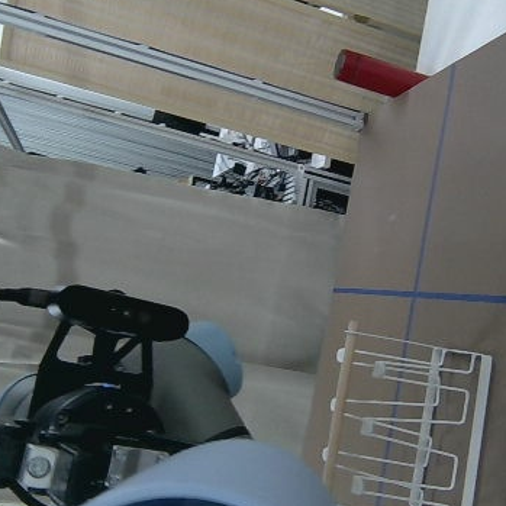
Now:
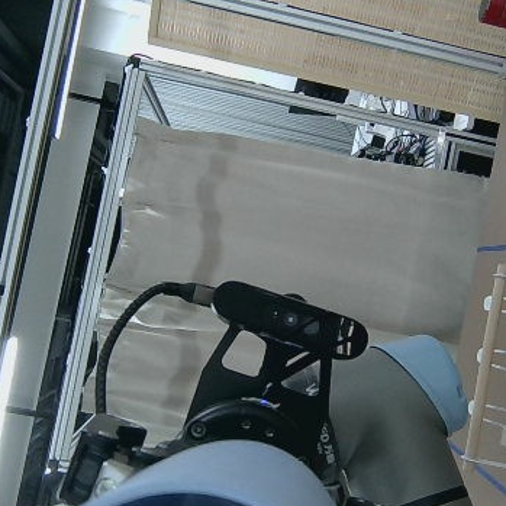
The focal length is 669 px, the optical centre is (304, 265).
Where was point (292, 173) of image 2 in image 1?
[152, 205]
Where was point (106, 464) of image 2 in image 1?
moved
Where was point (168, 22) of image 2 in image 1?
[22, 46]
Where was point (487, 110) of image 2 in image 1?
[343, 152]
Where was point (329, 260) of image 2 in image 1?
[189, 293]
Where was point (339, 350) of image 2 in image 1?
moved
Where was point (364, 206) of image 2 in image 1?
[225, 239]
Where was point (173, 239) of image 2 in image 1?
[23, 272]
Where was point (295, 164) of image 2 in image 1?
[155, 196]
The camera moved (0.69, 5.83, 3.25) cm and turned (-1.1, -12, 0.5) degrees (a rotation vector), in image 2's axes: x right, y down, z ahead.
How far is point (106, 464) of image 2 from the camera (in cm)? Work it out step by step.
In image 1: it moved, so can't triangulate
Estimated depth ≈ 30.1 cm
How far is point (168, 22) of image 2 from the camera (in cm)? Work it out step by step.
In image 1: (22, 46)
Lens distortion: small
Without the rotation = (22, 46) rotated by (1.1, 12, -0.5) degrees = (173, 48)
Shift in y = 48 − 22 = 26 px
Pixels from centre = 48 − 265 = -217 px
Depth = (focal length × move down − pixels from centre × move ahead) ÷ shift = (669 × 5.83 − (-217) × 3.25) ÷ 26 = (3900.27 − (-705.25)) ÷ 26 = 4605.52 ÷ 26 = 177.1 cm
